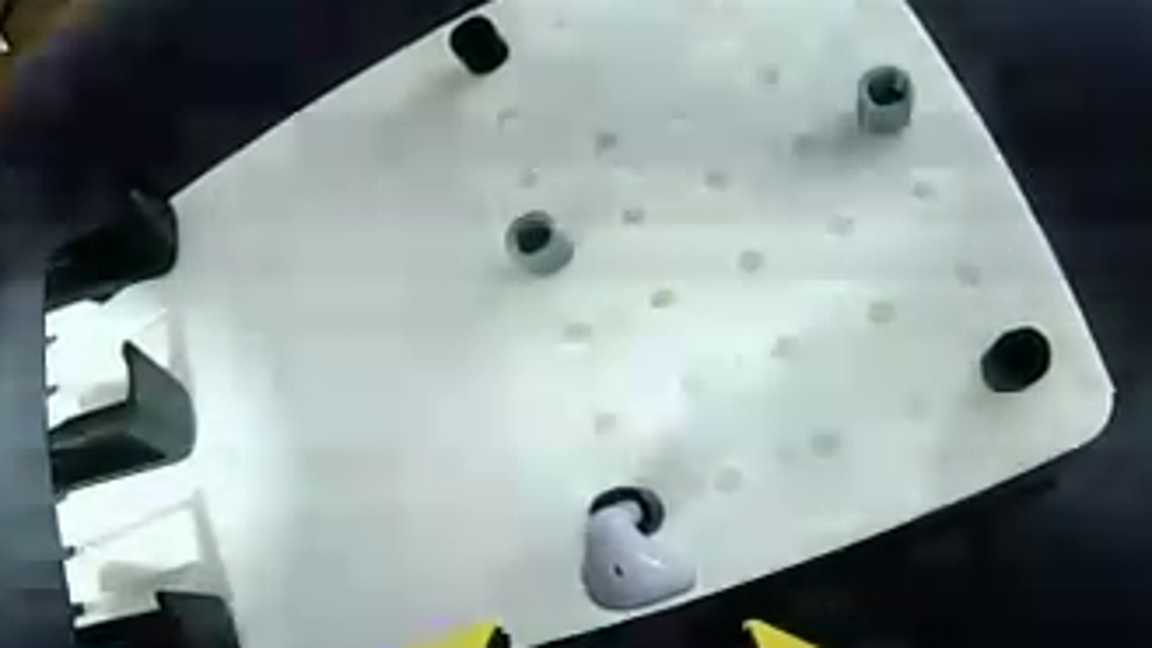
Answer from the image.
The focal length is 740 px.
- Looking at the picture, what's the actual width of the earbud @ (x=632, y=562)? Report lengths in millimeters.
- 14 mm
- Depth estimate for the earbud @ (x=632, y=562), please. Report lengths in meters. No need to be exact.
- 0.12 m
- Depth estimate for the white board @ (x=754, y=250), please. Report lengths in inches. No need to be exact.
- 6 in
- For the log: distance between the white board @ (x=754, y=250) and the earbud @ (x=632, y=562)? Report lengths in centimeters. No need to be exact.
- 7 cm
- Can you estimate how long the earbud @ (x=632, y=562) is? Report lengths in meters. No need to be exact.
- 0.02 m
